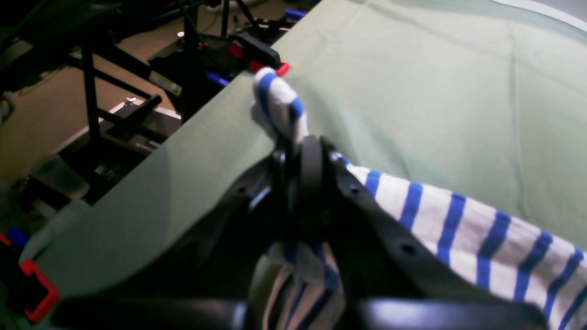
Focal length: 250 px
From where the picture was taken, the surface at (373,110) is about 28.7 cm away.
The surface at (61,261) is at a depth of 20.1 cm.
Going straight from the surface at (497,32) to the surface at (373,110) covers 28.7 cm.
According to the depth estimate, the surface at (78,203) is 25.9 cm from the camera.
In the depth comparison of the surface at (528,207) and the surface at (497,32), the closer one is the surface at (528,207).
